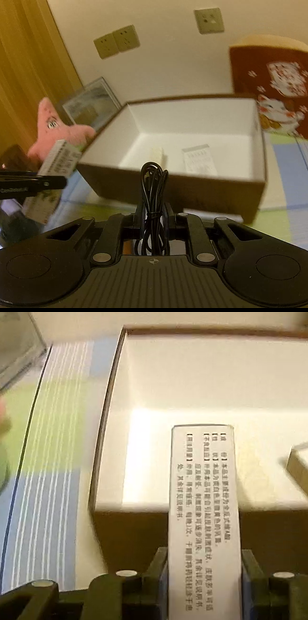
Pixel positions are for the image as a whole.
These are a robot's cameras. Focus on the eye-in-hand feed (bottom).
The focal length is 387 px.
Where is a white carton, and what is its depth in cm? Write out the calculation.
Position in the image: (205, 527)
Edges: (168, 545), (240, 543)
Size in pixels = sqrt((240 - 168)**2 + (545 - 543)**2) = 72 px
Physical size ~ 2.5 cm
Distance from the camera = focal length * physical size / size in pixels = 387 * 2.5 / 72 = 13.4 cm
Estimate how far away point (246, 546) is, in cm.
26.2
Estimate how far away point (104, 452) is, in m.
0.279
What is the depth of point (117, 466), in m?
0.352
